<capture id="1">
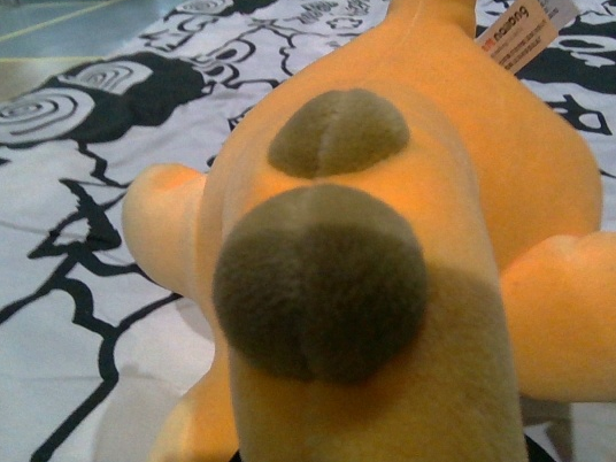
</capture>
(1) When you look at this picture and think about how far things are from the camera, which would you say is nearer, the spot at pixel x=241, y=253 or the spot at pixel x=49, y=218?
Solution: spot at pixel x=241, y=253
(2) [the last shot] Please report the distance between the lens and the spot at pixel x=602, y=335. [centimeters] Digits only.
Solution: 10.1
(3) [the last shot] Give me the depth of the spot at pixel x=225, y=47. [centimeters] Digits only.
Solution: 70.3
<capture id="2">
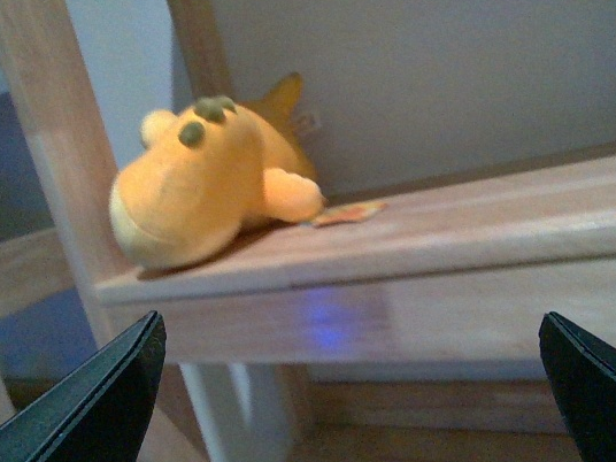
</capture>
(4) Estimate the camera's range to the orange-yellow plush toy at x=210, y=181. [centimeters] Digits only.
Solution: 34.9
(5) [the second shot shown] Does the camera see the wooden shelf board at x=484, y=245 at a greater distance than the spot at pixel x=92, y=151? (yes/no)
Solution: no
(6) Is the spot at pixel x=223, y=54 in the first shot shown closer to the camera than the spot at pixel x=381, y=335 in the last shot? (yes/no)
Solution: no
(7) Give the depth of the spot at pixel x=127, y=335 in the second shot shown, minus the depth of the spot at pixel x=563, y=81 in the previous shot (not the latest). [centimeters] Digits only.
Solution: -41.5
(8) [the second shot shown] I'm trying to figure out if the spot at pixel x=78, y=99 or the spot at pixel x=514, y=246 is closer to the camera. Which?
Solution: spot at pixel x=514, y=246
